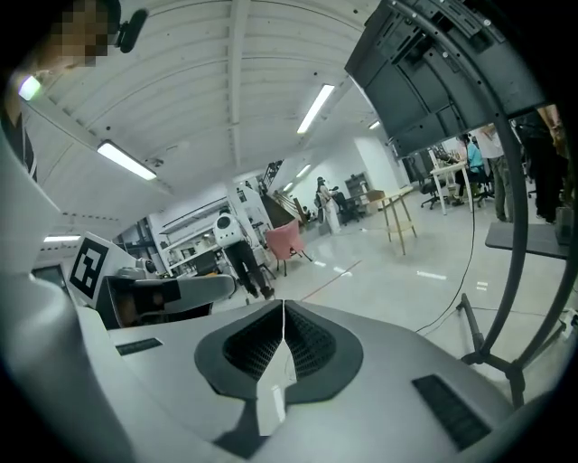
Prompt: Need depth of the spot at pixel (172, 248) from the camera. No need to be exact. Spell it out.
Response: two hundred fifty-two centimetres

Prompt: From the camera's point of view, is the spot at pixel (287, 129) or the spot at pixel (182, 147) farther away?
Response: the spot at pixel (287, 129)

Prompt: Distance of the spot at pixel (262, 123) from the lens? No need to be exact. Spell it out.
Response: two hundred twenty-eight centimetres

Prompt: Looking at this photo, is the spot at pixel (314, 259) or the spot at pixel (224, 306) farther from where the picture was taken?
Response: the spot at pixel (314, 259)

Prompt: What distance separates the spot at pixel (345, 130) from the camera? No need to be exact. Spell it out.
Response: three hundred forty-three centimetres

